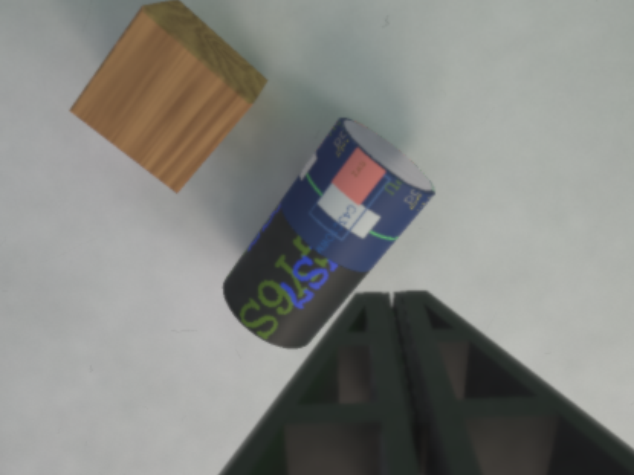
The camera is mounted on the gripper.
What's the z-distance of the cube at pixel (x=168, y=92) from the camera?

128 mm.

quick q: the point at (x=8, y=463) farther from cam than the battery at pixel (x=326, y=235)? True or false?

True.

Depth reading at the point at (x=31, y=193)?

174 mm.

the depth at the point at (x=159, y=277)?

186 mm.

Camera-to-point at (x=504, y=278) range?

181 mm.

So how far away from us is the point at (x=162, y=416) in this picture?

214 mm.

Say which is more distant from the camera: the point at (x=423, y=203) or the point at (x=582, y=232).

The point at (x=582, y=232).

